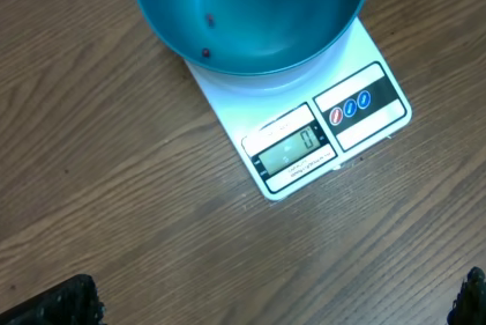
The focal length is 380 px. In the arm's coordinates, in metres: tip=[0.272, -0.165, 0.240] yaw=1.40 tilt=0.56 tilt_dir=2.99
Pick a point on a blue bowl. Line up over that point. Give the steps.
Blue bowl: at (248, 12)
Going straight down, the gripper lands at: (284, 229)
Gap right in the image ≈ -0.034 m
Gap up in the image ≈ 0.190 m
Image right, in the arm's axes = (cos(yaw), sin(yaw)) = (cos(1.40), sin(1.40)) = (0.170, 0.985)
Image up, in the arm's axes = (-sin(yaw), cos(yaw)) = (-0.985, 0.170)
Move = gap right · image right + gap up · image up = -0.034 · (0.170, 0.985) + 0.190 · (-0.985, 0.170) = (-0.193, -0.001) m
Target = tip + move = (0.272, -0.165) + (-0.193, -0.001) = (0.079, -0.166) m
Length of the move = √((-0.193)² + (-0.001)²) = 0.193 m
Lined up already (within 0.02 m)? 0.193 ≥ 0.02, so no
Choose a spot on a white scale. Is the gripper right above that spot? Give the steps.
White scale: at (304, 116)
Going straight down, the gripper lands at: (284, 229)
Gap right in the image ≈ 0.016 m
Gap up in the image ≈ 0.100 m
Image right, in the arm's axes = (cos(yaw), sin(yaw)) = (cos(1.40), sin(1.40)) = (0.170, 0.985)
Image up, in the arm's axes = (-sin(yaw), cos(yaw)) = (-0.985, 0.170)
Move = gap right · image right + gap up · image up = 0.016 · (0.170, 0.985) + 0.100 · (-0.985, 0.170) = (-0.096, 0.033) m
Target = tip + move = (0.272, -0.165) + (-0.096, 0.033) = (0.176, -0.132) m
Length of the move = √((-0.096)² + 0.033²) = 0.102 m
Lined up (within 0.02 m)? 0.102 ≥ 0.02, so no
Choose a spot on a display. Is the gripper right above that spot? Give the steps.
Display: at (301, 143)
Going straight down, the gripper lands at: (284, 229)
Gap right in the image ≈ 0.015 m
Gap up in the image ≈ 0.076 m
Image right, in the arm's axes = (cos(yaw), sin(yaw)) = (cos(1.40), sin(1.40)) = (0.170, 0.985)
Image up, in the arm's axes = (-sin(yaw), cos(yaw)) = (-0.985, 0.170)
Move = gap right · image right + gap up · image up = 0.015 · (0.170, 0.985) + 0.076 · (-0.985, 0.170) = (-0.072, 0.028) m
Target = tip + move = (0.272, -0.165) + (-0.072, 0.028) = (0.200, -0.137) m
Length of the move = √((-0.072)² + 0.028²) = 0.077 m
Lined up (within 0.02 m)? 0.077 ≥ 0.02, so no
